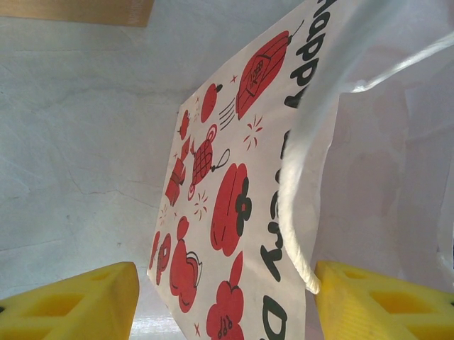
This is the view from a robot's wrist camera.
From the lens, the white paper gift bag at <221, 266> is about 152 millimetres away.
